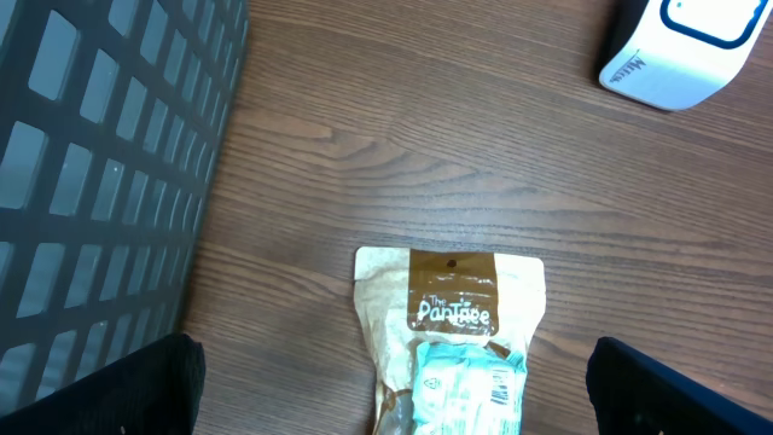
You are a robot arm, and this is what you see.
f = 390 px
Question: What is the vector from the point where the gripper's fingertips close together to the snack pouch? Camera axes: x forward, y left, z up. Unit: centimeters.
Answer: (20.1, -4.8, -3.3)

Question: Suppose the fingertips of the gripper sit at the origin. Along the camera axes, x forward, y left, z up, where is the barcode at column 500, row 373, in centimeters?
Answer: (17.6, -8.0, -7.4)

